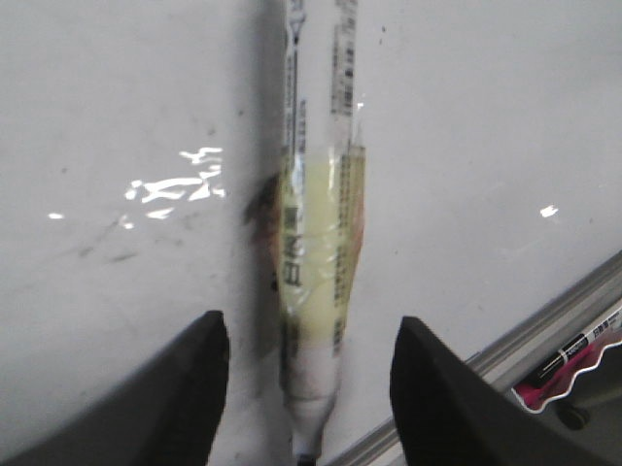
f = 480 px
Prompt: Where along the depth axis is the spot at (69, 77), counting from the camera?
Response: 93 mm.

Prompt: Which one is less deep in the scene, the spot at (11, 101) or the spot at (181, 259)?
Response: The spot at (11, 101).

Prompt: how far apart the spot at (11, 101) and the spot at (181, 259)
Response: 46 mm.

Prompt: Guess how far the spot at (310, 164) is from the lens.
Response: 105 mm.

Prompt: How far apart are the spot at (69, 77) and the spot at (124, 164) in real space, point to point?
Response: 19 mm.

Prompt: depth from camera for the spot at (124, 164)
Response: 101 mm.

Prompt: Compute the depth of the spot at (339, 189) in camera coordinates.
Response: 107 mm.

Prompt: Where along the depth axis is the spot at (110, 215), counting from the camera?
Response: 101 mm.

